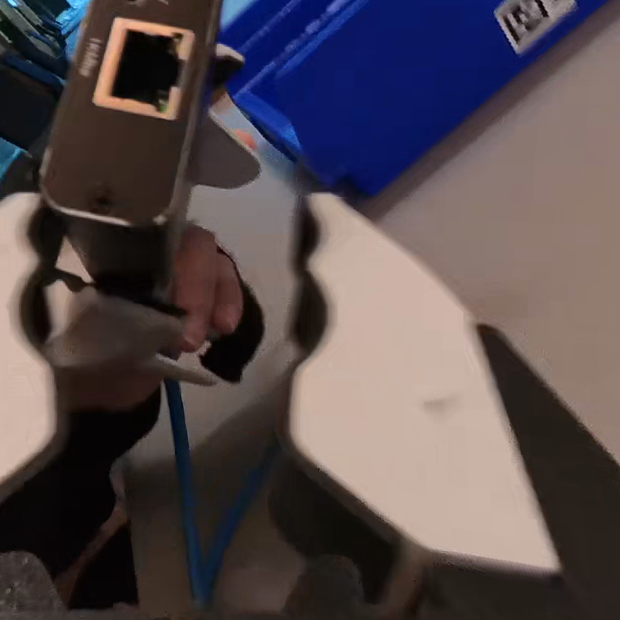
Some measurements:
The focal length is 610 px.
Give me the range from the camera to the surface at (312, 218). Use cm. Digits only.
11.9
Can you tell how far the surface at (365, 424) is from the camera? Use cm. Digits only.
8.1
Report the depth value at the switch at pixel (130, 140). Use cm. Digits only.
8.7
Determine whether the surface at (267, 518) or the surface at (116, 84) is closer to the camera.
surface at (116, 84)
Which one is more distant from the lens: the surface at (611, 156) or the surface at (610, 355)?
surface at (611, 156)
Is the surface at (472, 534) less than 3 centimeters from the camera? Answer yes or no.
no
How far from the surface at (267, 518) is the switch at pixel (130, 140)? Use cm. Digits only.
22.4
